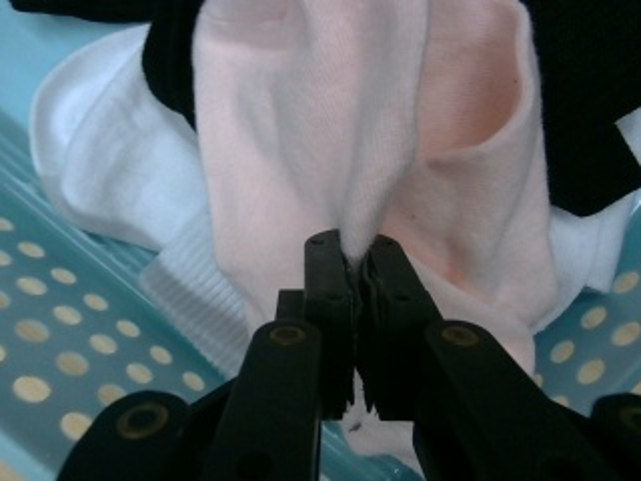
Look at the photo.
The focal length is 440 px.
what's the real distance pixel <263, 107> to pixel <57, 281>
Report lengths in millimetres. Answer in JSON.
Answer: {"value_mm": 100}
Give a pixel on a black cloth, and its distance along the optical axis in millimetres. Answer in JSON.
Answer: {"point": [607, 91], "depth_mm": 109}
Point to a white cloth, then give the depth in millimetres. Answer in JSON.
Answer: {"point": [101, 171], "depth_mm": 156}
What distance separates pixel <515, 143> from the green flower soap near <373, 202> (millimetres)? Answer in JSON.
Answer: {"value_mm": null}
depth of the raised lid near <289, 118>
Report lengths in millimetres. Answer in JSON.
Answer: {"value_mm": null}
